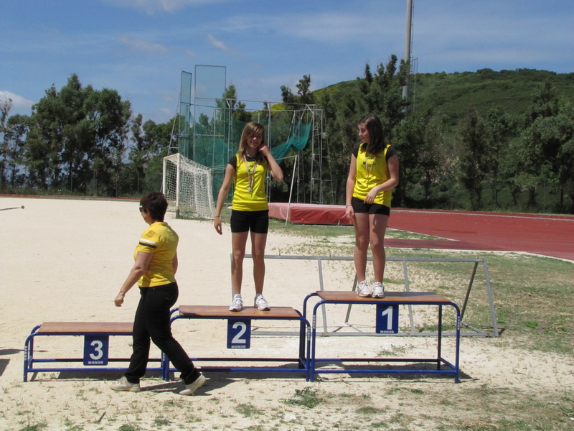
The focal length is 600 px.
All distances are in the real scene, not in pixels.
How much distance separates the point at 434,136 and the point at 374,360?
40605mm

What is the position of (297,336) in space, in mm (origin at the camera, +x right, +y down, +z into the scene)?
(111, 1292, 6379)

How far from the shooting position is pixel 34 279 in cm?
884

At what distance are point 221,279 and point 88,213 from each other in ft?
57.0

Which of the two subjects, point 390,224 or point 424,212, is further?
point 424,212

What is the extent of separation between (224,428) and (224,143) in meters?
25.7

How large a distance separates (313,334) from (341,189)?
38551mm

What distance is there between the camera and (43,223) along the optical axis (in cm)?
1889

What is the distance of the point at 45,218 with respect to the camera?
2127 cm

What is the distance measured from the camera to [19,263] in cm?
1025

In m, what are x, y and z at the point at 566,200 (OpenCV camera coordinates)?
(17.56, -0.97, 37.50)

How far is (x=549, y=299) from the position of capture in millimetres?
8633

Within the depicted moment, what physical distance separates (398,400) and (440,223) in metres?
24.1

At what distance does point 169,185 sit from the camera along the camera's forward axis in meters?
29.2

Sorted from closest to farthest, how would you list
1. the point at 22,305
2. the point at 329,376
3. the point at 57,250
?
the point at 329,376 < the point at 22,305 < the point at 57,250

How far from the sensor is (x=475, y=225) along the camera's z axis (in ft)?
84.7

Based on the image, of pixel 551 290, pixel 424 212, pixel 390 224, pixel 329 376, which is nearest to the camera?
pixel 329 376

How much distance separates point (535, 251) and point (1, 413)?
14.6 m

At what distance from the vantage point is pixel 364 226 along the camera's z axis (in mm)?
5121

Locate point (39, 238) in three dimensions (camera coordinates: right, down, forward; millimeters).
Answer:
(-5895, 537, 14195)

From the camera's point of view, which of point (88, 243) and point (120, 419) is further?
point (88, 243)

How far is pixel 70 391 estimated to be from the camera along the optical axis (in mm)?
4270

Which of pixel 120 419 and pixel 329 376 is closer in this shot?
pixel 120 419
